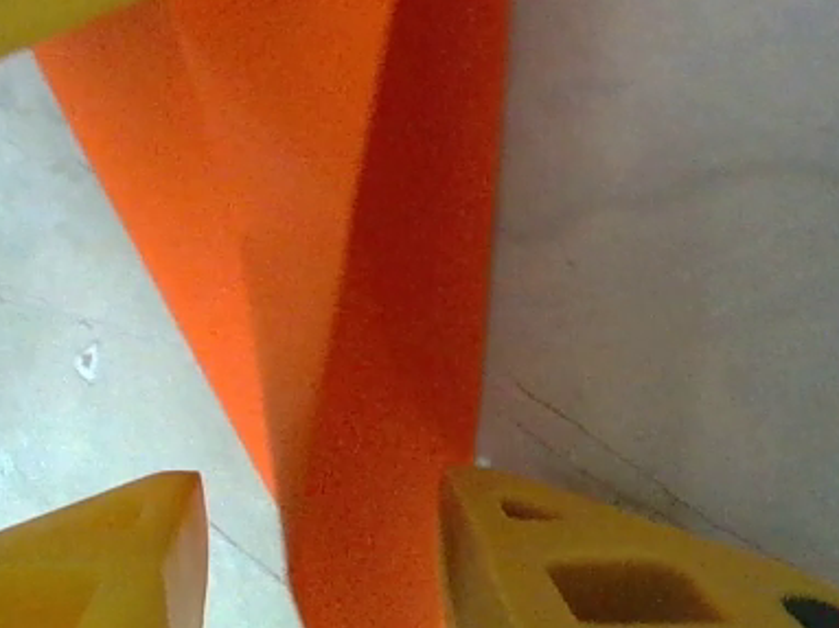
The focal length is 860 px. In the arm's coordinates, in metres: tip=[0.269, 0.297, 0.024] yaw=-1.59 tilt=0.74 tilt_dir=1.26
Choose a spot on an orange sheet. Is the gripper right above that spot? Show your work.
Orange sheet: at (327, 320)
Where the gripper would land: (319, 517)
Offset right in the picture ≈ 0.000 m
Offset up in the picture ≈ 0.023 m
Picture right, in the arm's axes = (cos(yaw), sin(yaw)) = (cos(-1.59), sin(-1.59)) = (-0.019, -1.000)
Picture up, in the arm's axes = (-sin(yaw), cos(yaw)) = (1.000, -0.019)
Move = offset right × picture right + offset up × picture up = 0.000 × (-0.019, -1.000) + 0.023 × (1.000, -0.019) = (0.023, 0.000) m
Goal = tip + move = (0.269, 0.297) + (0.023, 0.000) = (0.292, 0.297) m
Distance to move = √(0.023² + 0.000²) = 0.023 m
Lined up (within 0.02 m)? 0.023 ≥ 0.02, so no
